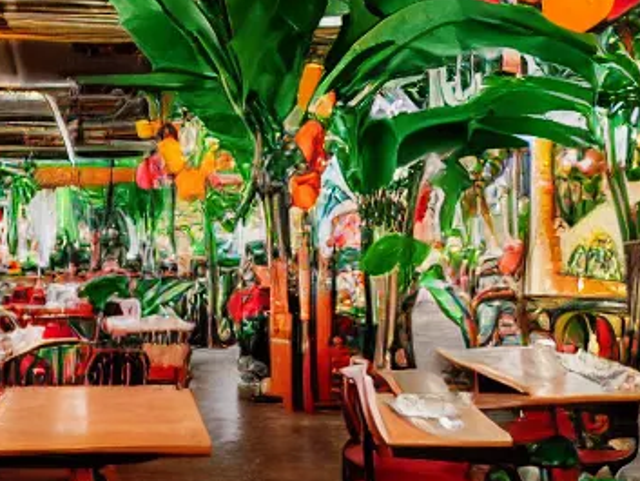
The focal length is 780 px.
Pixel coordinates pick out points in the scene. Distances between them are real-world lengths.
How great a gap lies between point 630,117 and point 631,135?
692 millimetres

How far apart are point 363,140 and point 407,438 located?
4.95 feet

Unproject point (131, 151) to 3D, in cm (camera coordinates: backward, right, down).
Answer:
(-1512, -374, -175)

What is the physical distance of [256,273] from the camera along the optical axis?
853 centimetres

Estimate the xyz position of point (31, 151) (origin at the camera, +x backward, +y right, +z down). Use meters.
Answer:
(-15.45, -5.88, -1.81)

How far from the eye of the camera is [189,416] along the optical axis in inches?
113

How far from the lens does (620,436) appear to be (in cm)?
393

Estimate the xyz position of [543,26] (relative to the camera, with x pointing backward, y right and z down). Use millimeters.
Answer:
(-1356, 377, -364)

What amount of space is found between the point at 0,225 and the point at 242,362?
38.8 ft

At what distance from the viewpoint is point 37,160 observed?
54.4 feet

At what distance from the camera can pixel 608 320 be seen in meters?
7.18

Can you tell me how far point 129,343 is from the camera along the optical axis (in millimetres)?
7380

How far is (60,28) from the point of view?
5.14 metres

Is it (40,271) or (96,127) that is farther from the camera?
(40,271)

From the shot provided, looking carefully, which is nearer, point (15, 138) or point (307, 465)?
point (307, 465)

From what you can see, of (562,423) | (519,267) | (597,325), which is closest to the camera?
(562,423)

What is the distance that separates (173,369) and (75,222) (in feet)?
40.7

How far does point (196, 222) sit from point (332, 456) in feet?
36.9

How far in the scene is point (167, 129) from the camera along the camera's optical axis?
7.85 m

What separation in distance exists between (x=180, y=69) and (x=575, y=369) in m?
3.35

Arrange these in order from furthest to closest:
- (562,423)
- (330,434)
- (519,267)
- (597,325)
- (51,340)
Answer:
1. (519,267)
2. (597,325)
3. (330,434)
4. (51,340)
5. (562,423)

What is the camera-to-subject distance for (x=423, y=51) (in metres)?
1.49

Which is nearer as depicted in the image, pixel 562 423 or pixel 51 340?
pixel 562 423
